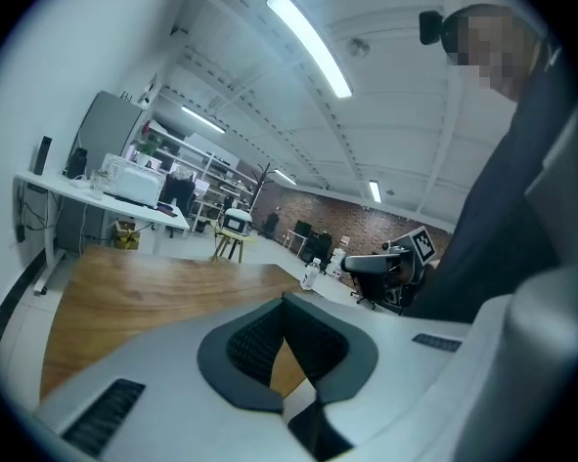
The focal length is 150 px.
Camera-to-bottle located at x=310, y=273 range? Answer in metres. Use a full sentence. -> Looking through the camera, the bottle located at x=310, y=273 is about 0.81 m away.
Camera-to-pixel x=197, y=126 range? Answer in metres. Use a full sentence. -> Looking through the camera, pixel x=197, y=126 is about 3.36 m away.
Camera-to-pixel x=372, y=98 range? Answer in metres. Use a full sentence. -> Looking through the camera, pixel x=372, y=98 is about 1.34 m away.
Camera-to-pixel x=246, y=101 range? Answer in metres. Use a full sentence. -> Looking through the camera, pixel x=246, y=101 is about 2.21 m away.
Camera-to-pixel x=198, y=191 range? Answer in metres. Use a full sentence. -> Looking through the camera, pixel x=198, y=191 is about 2.89 m away.
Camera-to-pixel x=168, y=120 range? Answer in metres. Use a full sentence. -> Looking through the camera, pixel x=168, y=120 is about 2.94 m away.
